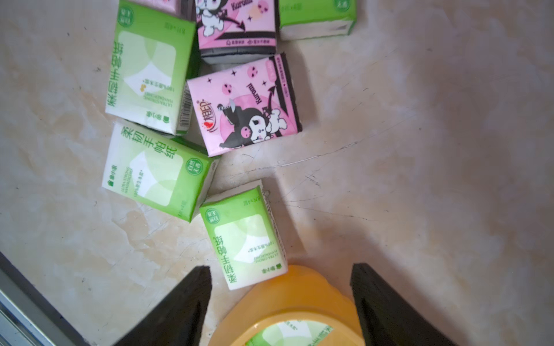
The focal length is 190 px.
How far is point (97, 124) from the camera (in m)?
0.168
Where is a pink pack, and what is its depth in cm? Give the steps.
Position in the image: (243, 97)
Endpoints: (197, 118), (293, 92)
Size in the image = sqrt((293 - 197)**2 + (118 - 92)**2) = 99 px
Actual size ~ 7.2 cm
Distance = focal length * actual size / size in the image = 190 * 7.2 / 99 = 13.8 cm
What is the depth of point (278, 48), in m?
0.158
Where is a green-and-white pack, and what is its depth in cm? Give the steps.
Position in the image: (237, 216)
Endpoints: (213, 246), (275, 225)
Size in the image = sqrt((275 - 213)**2 + (246 - 225)**2) = 65 px
Actual size ~ 5.3 cm
Distance = focal length * actual size / size in the image = 190 * 5.3 / 65 = 15.5 cm
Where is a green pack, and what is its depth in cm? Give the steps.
Position in the image: (156, 171)
Endpoints: (143, 203), (168, 138)
Size in the image = sqrt((168 - 143)**2 + (203 - 138)**2) = 70 px
Actual size ~ 5.1 cm
Distance = focal length * actual size / size in the image = 190 * 5.1 / 70 = 13.8 cm
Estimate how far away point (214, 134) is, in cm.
14.3
